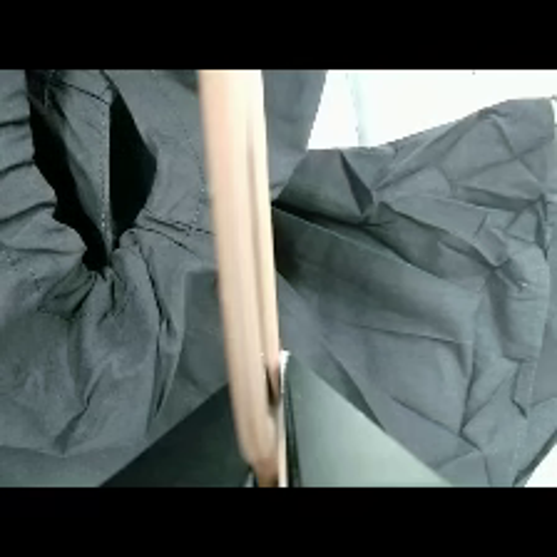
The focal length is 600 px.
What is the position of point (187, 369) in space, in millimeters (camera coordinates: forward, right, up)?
(255, -31, -35)

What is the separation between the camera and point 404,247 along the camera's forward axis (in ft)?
1.00

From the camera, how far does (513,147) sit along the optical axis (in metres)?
0.32

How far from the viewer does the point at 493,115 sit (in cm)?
32.4

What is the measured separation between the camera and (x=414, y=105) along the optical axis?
338 millimetres

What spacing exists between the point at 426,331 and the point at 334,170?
3.76 inches

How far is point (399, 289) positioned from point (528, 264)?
0.07 m

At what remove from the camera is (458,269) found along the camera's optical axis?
1.013 ft

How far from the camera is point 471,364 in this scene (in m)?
0.31

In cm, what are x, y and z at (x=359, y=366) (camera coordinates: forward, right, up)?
(30.2, 5.0, -4.0)

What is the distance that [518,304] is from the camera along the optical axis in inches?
12.30

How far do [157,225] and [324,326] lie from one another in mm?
122

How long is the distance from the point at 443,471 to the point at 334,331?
84 millimetres

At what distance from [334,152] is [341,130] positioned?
0.75 inches

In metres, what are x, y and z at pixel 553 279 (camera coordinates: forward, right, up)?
(0.317, 0.156, 0.005)

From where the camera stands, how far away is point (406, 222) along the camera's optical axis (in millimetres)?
304

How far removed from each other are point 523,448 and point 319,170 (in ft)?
0.57

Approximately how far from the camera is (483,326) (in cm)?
31.1
